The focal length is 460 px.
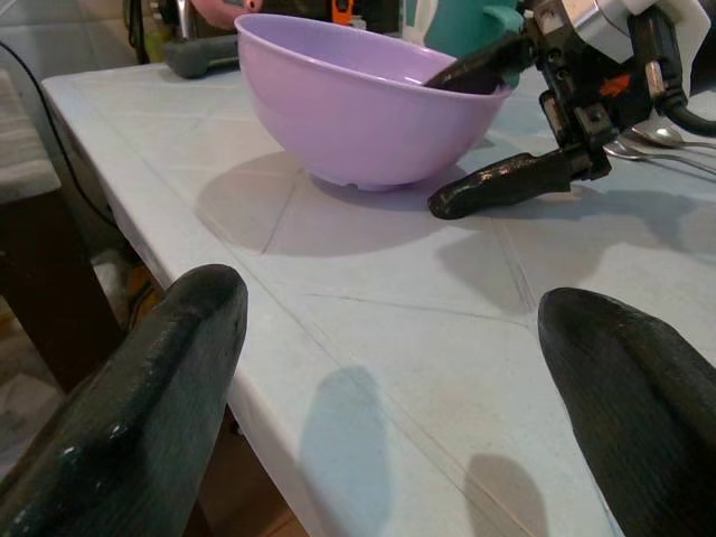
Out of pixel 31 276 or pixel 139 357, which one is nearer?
pixel 139 357

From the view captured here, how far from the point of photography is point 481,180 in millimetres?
223

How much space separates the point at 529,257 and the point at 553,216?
4.2 centimetres

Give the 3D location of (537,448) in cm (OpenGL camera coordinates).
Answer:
(4.8, -5.0, -12.4)

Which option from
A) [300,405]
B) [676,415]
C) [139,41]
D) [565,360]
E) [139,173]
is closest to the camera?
[676,415]

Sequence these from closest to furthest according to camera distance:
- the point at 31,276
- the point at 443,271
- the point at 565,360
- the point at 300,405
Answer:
1. the point at 565,360
2. the point at 300,405
3. the point at 443,271
4. the point at 31,276

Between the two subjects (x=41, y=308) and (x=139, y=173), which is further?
(x=41, y=308)

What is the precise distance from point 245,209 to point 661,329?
202 millimetres

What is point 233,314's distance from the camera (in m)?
0.091

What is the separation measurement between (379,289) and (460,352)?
4.4cm

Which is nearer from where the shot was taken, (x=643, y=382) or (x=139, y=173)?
(x=643, y=382)

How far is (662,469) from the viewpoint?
2.47 inches

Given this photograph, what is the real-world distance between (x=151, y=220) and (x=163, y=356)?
0.190 metres

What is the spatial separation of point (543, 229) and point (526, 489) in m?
0.131

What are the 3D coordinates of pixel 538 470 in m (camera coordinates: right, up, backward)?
(0.046, -0.054, -0.119)

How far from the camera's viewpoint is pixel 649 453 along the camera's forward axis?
0.065 m

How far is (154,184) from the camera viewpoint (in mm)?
267

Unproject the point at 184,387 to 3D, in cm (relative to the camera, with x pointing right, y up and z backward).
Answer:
(-2.7, -1.8, -6.7)

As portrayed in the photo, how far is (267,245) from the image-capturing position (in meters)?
0.210

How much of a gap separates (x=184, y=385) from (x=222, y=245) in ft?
0.499

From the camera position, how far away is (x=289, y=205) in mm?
241

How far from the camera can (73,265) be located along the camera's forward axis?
0.346 m

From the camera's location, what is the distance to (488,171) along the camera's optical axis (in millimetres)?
224
